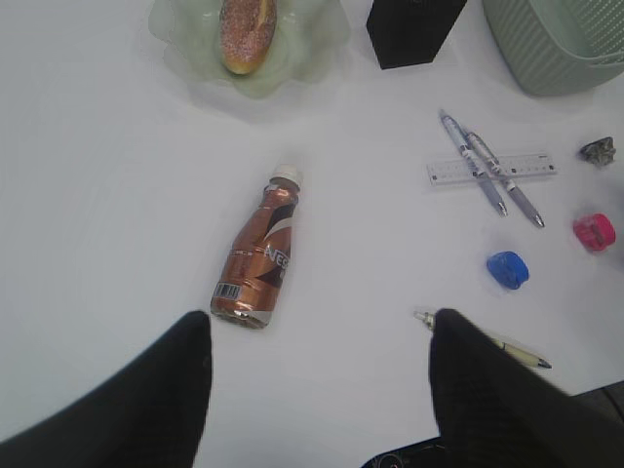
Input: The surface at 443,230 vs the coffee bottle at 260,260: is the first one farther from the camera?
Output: Yes.
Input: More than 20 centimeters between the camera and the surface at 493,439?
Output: No.
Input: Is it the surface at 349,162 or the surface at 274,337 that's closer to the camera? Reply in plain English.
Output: Looks like the surface at 274,337.
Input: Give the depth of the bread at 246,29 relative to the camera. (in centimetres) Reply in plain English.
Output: It's about 53.0 centimeters away.
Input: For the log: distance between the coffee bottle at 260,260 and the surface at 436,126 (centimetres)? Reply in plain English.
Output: ~29.2 centimeters
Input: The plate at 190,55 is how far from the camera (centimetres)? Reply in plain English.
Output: Its depth is about 55.5 centimeters.
